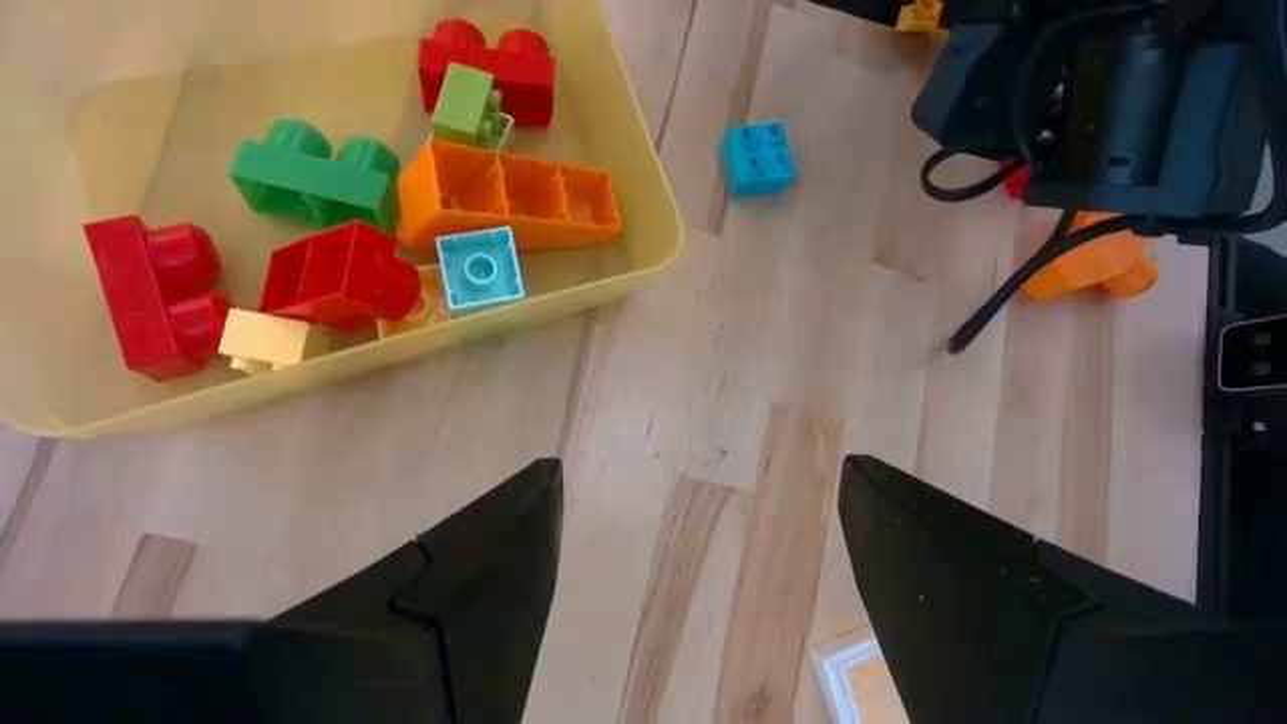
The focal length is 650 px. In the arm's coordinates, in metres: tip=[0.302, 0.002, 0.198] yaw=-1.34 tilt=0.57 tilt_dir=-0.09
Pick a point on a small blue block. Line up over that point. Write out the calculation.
Small blue block: pixel (757, 161)
Spot straight below the gripper: (585, 488)
Error right in the image ≈ 0.086 m
Error up in the image ≈ 0.169 m
Image right, in the arm's axes = (cos(yaw), sin(yaw)) = (cos(-1.34), sin(-1.34)) = (0.229, -0.973)
Image up, in the arm's axes = (-sin(yaw), cos(yaw)) = (0.973, 0.229)
Move = error right · image right + error up · image up = 0.086 · (0.229, -0.973) + 0.169 · (0.973, 0.229) = (0.184, -0.045) m
Target = tip + move = (0.302, 0.002) + (0.184, -0.045) = (0.486, -0.043) m
Length of the move = √(0.184² + (-0.045)²) = 0.189 m
Already lined up (within 0.02 m)? 0.189 ≥ 0.02, so no
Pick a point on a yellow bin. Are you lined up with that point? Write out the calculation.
Yellow bin: pixel (145, 81)
Spot straight below the gripper: (585, 488)
Error right in the image ≈ -0.215 m
Error up in the image ≈ 0.191 m
Image right, in the arm's axes = (cos(yaw), sin(yaw)) = (cos(-1.34), sin(-1.34)) = (0.229, -0.973)
Image up, in the arm's axes = (-sin(yaw), cos(yaw)) = (0.973, 0.229)
Move = error right · image right + error up · image up = -0.215 · (0.229, -0.973) + 0.191 · (0.973, 0.229) = (0.137, 0.253) m
Target = tip + move = (0.302, 0.002) + (0.137, 0.253) = (0.439, 0.255) m
Length of the move = √(0.137² + 0.253²) = 0.288 m
Lined up (within 0.02 m)? 0.288 ≥ 0.02, so no
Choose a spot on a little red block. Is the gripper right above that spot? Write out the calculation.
Little red block: pixel (157, 264)
Spot straight below the gripper: (585, 488)
Error right in the image ≈ -0.185 m
Error up in the image ≈ 0.092 m
Image right, in the arm's axes = (cos(yaw), sin(yaw)) = (cos(-1.34), sin(-1.34)) = (0.229, -0.973)
Image up, in the arm's axes = (-sin(yaw), cos(yaw)) = (0.973, 0.229)
Move = error right · image right + error up · image up = -0.185 · (0.229, -0.973) + 0.092 · (0.973, 0.229) = (0.047, 0.201) m
Target = tip + move = (0.302, 0.002) + (0.047, 0.201) = (0.349, 0.203) m
Length of the move = √(0.047² + 0.201²) = 0.206 m
Lined up (within 0.02 m)? 0.206 ≥ 0.02, so no
